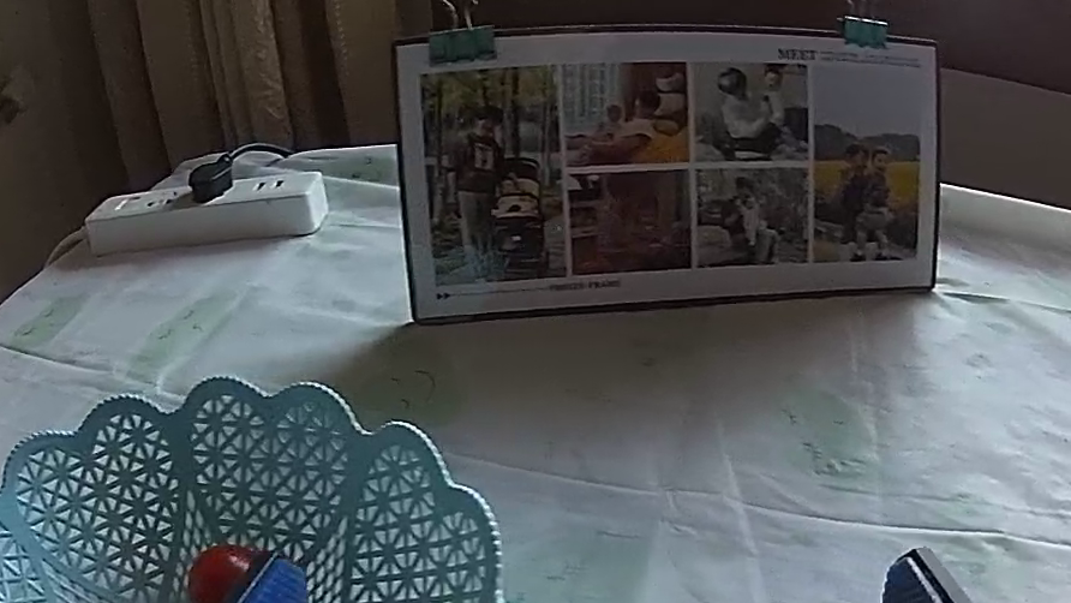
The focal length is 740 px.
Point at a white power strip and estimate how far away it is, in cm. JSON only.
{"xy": [273, 204], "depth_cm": 45.1}
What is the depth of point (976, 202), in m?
0.449
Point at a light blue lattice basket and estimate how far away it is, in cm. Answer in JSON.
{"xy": [93, 530], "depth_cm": 22.1}
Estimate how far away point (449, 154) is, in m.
0.348
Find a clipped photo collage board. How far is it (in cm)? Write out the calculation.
Location: (573, 172)
Opposite edges: (663, 33), (681, 302)
Apparent size = √((681 - 663)² + (302 - 33)²) = 270 px
Physical size ≈ 13.8 cm
Depth = focal length × physical size / apparent size = 740 × 13.8 / 270 = 37.8 cm
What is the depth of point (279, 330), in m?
0.368
